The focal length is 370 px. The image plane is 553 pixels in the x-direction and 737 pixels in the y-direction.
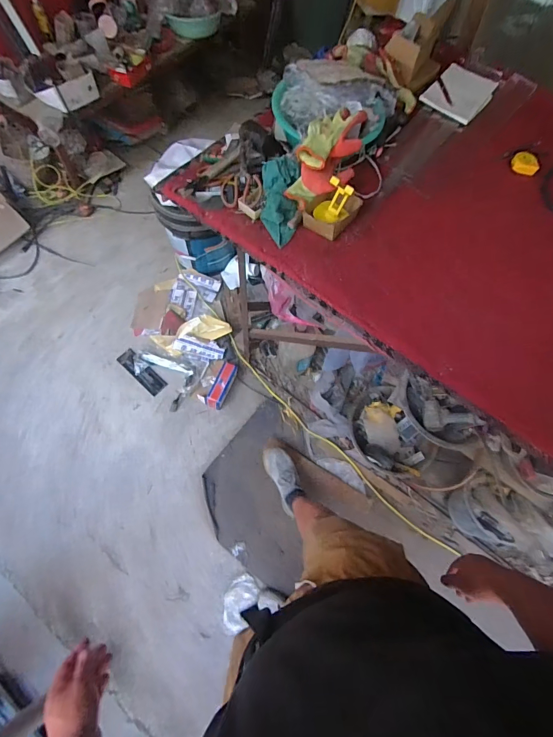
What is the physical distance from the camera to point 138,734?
47.43 inches

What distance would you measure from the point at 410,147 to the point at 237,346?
1.030 meters

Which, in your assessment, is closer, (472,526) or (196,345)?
(472,526)

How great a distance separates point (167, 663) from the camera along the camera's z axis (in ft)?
4.232

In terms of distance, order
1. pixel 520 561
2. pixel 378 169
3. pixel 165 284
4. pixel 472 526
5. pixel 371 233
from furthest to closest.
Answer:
1. pixel 165 284
2. pixel 520 561
3. pixel 472 526
4. pixel 378 169
5. pixel 371 233

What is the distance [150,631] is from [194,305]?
1.351 metres

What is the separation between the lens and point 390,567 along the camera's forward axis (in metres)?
0.626

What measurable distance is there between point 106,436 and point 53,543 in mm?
437

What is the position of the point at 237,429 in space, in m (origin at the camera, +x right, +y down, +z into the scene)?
(-0.170, 0.262, 1.601)

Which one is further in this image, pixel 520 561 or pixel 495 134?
pixel 520 561

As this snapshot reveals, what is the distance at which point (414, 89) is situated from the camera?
1.281 meters

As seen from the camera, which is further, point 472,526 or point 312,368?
point 312,368

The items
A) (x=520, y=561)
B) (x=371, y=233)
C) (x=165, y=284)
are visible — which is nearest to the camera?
(x=371, y=233)

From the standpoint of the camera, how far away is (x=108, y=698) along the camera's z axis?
4.165ft

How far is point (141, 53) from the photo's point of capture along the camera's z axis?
83.07 inches

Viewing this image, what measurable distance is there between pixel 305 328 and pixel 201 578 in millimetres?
1028

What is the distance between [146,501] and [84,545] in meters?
0.276

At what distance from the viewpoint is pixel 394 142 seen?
3.870ft

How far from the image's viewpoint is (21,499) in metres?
1.485

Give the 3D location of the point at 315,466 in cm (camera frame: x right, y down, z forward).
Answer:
(16.4, 41.4, 156.5)

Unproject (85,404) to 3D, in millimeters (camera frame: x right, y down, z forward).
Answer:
(-837, 156, 1625)

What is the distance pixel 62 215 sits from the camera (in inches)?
80.63

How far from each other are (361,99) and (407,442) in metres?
1.222
